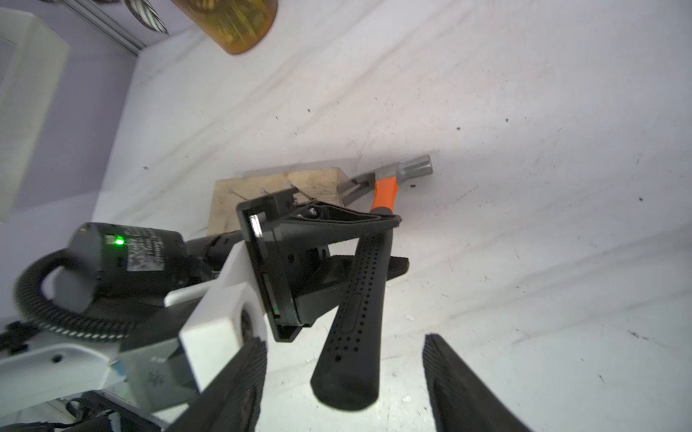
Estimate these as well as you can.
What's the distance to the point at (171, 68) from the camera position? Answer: 56.5 centimeters.
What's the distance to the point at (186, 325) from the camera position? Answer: 9.2 centimeters.
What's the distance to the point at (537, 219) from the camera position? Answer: 24.2 centimeters.
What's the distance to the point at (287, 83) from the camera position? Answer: 41.1 centimeters.
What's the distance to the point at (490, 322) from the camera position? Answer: 23.8 centimeters.
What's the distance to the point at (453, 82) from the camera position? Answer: 30.4 centimeters.
